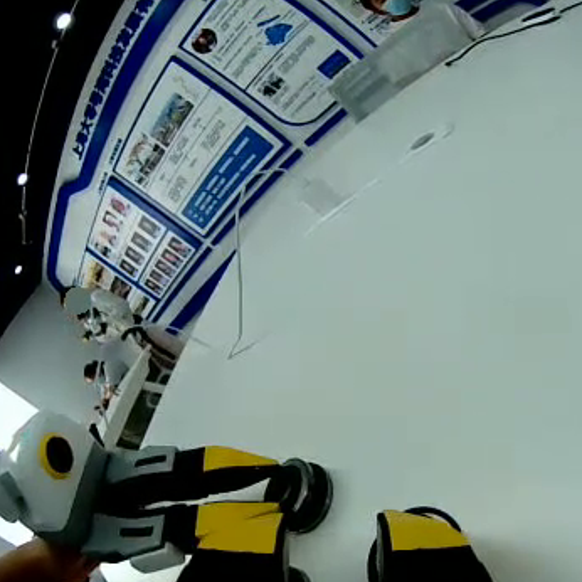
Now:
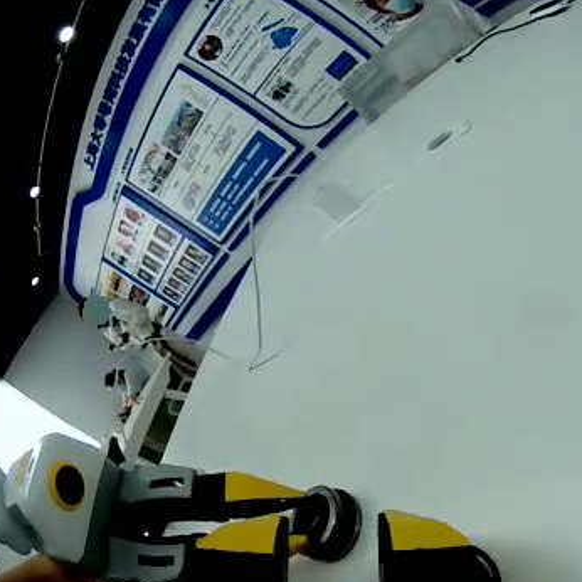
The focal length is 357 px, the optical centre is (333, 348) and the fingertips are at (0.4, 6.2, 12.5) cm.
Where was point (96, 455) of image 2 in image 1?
[84, 431]
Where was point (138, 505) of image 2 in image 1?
[123, 483]
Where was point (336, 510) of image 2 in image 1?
[308, 482]
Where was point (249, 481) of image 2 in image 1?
[228, 454]
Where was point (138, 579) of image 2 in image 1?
[119, 552]
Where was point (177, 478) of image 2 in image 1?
[160, 456]
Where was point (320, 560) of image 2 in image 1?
[293, 531]
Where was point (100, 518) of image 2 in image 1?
[86, 494]
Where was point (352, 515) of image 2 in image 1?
[324, 488]
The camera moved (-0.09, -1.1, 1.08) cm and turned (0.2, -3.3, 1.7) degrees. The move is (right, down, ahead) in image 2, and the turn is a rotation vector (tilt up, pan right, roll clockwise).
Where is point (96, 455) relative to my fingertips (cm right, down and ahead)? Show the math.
Same point in image 1: (84, 431)
Lens distortion: too large to triangulate
Depth by eye ~ 16.8 cm
Right of the camera ~ -13.8 cm
Down from the camera ~ 6.2 cm
From the fingertips = (right, down, depth) - fingertips = (-13.8, 6.2, 16.8) - (0.4, 6.2, 12.5) = (-14.2, 0.0, 4.3) cm
Between the fingers? no
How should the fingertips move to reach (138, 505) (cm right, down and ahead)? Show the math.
Same point in image 1: (123, 483)
Lens distortion: too large to triangulate
Depth by eye ~ 18.5 cm
Right of the camera ~ -12.3 cm
Down from the camera ~ 9.9 cm
From the fingertips = (right, down, depth) - fingertips = (-12.3, 9.9, 18.5) - (0.4, 6.2, 12.5) = (-12.7, 3.7, 6.0) cm
Between the fingers? no
